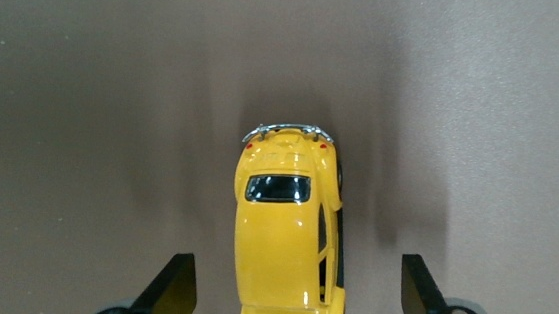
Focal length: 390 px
the yellow beetle car sideways distance from gripper (cm; count right as positive) = -0.2
